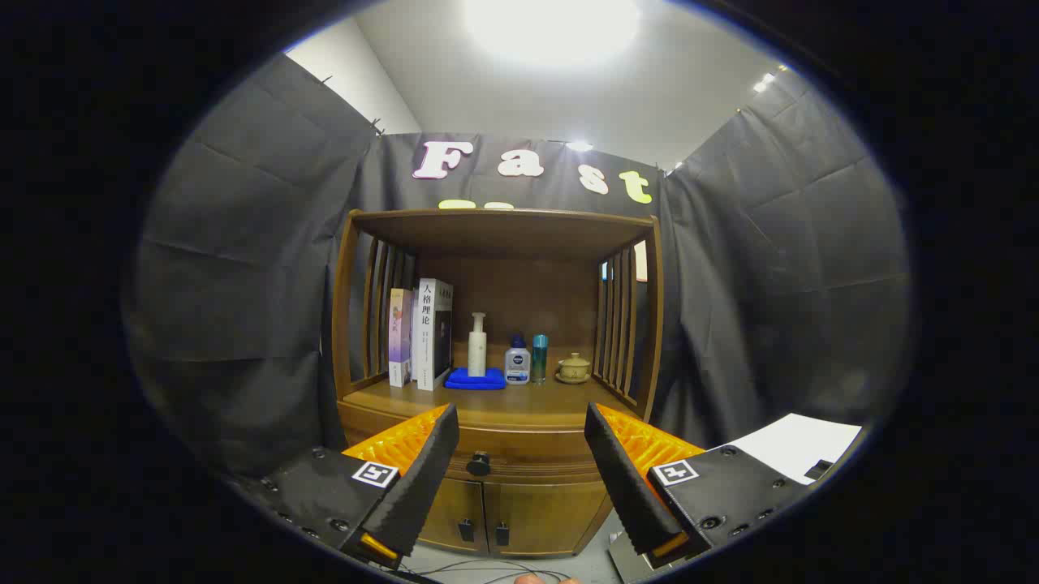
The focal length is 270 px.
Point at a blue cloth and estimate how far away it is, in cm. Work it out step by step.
Pixel: (459, 382)
Opposite edges: (447, 378), (504, 378)
Span in the image = 504 - 447 = 57 px
True span ≈ 12.8 cm
Depth = focal length * true span / span in the image = 270 * 12.8 / 57 = 60.6 cm
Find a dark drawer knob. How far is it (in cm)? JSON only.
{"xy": [477, 467], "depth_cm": 32.8}
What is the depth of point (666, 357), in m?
1.113
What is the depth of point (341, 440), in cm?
71.1
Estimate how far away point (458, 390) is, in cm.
54.0
